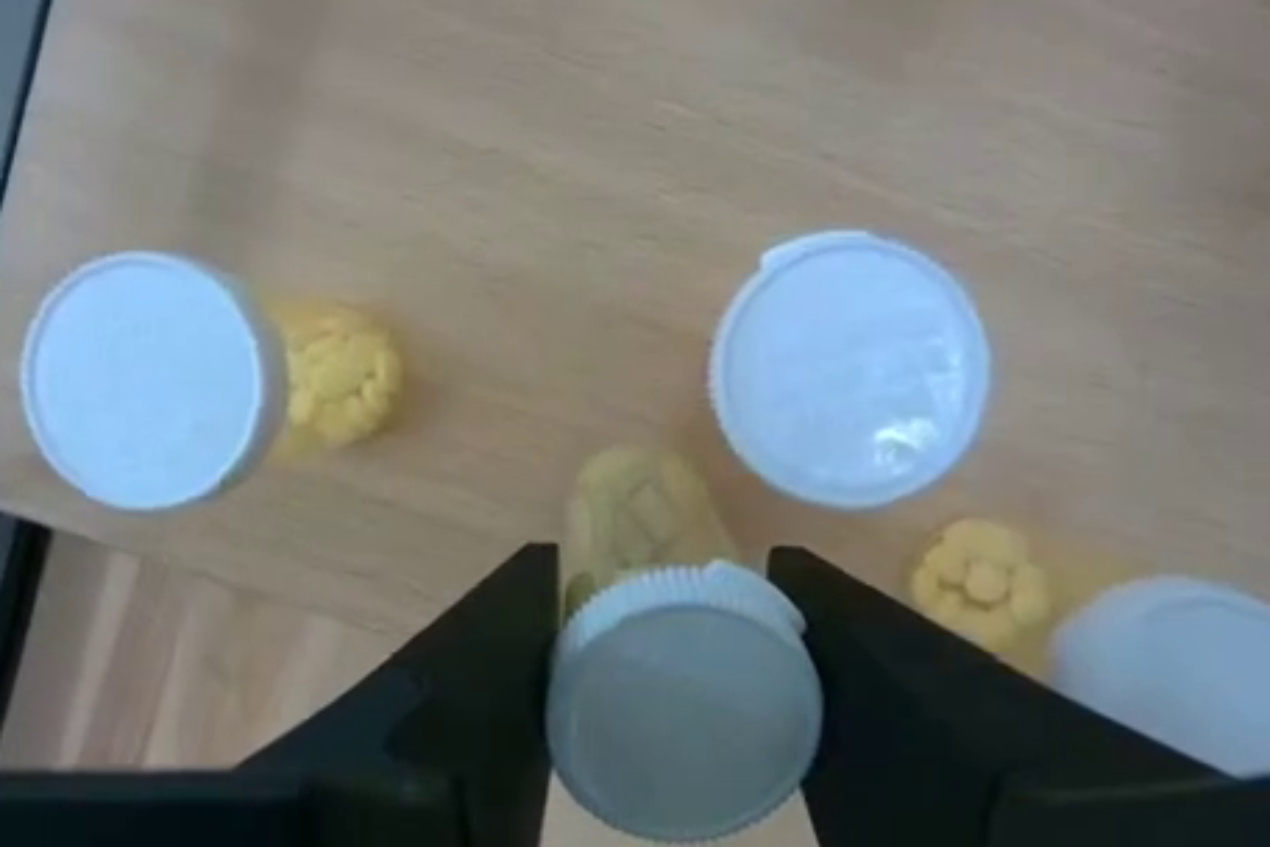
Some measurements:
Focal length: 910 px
**need width of the white cap at (x=850, y=352)
Reply in plain English.**
1.0 inches

**Compute the depth of the white cap at (x=850, y=352) in camera coordinates. Reply in plain English.**
About 3.4 inches.

